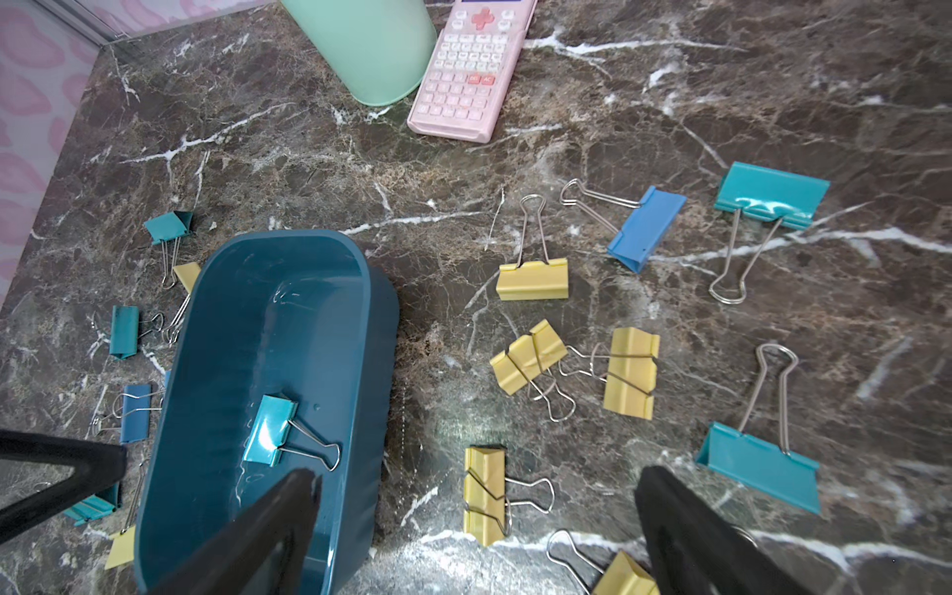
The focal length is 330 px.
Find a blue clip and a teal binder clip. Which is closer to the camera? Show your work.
Blue clip: pixel (636, 240), depth: about 22.5 cm
Teal binder clip: pixel (761, 463), depth: about 18.3 cm
Comparison: 18.3 < 22.5
Answer: teal binder clip
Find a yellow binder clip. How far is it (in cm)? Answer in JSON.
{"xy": [533, 279], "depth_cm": 23.9}
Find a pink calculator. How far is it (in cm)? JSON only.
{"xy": [464, 85], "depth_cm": 29.1}
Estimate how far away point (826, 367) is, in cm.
19.4
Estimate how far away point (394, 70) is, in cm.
30.5
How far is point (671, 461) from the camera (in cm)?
20.7
